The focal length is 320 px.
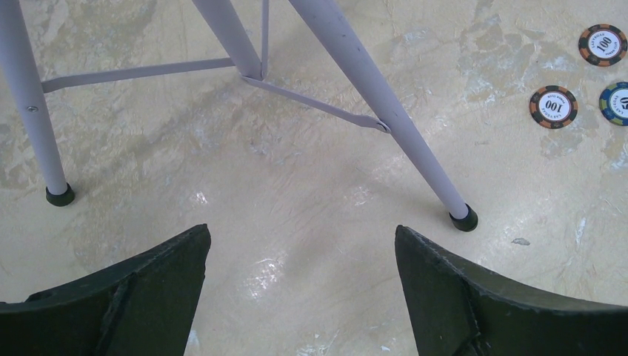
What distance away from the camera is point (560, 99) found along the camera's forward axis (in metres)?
0.282

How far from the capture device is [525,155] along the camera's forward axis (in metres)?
0.280

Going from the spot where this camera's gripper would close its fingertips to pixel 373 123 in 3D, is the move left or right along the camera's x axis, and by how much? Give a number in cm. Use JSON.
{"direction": "right", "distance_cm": 3.7}

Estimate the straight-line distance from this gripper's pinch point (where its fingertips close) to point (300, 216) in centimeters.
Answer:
13.8

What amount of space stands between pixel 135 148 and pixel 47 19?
0.588 ft

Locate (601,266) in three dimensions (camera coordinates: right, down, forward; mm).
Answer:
(236, 72, 263)

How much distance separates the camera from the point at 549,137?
0.919ft

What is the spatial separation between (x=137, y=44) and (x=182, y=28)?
0.162ft

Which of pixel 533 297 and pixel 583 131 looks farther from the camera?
pixel 583 131

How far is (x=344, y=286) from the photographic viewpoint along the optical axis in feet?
0.902

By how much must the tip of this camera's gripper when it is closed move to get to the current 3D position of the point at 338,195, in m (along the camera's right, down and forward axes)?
(0.026, -0.011, 0.138)

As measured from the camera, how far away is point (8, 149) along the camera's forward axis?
315mm

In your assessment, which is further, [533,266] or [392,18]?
[392,18]

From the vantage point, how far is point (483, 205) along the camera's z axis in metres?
0.276

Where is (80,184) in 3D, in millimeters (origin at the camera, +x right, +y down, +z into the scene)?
(-231, 3, 305)

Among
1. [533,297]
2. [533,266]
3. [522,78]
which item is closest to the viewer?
[533,297]

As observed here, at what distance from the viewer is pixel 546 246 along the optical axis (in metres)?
0.268

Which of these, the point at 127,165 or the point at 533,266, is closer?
the point at 533,266

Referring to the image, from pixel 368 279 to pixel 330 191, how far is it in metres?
0.083

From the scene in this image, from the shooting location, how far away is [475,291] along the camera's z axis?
0.248ft

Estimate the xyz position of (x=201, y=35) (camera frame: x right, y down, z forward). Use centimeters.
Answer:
(-11.8, -14.6, 31.8)

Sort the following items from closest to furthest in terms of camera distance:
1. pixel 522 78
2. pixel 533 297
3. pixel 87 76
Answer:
pixel 533 297 → pixel 87 76 → pixel 522 78

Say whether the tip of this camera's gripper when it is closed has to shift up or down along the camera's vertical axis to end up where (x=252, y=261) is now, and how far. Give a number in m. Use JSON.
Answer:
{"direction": "down", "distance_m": 0.048}

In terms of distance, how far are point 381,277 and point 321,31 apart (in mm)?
213

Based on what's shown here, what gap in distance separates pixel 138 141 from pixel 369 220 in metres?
0.233

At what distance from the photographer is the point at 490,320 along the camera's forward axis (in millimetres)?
68
